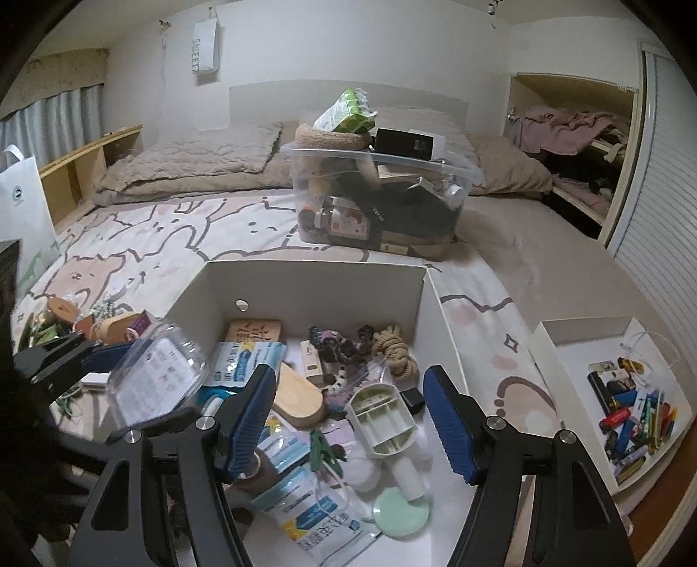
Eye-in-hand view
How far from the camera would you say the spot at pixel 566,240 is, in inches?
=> 25.1
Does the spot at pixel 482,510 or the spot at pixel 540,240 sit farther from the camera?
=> spot at pixel 540,240
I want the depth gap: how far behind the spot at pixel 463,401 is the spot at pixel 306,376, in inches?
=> 7.8
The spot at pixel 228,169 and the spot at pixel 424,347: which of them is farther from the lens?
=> spot at pixel 228,169
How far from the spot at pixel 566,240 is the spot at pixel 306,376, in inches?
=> 33.8
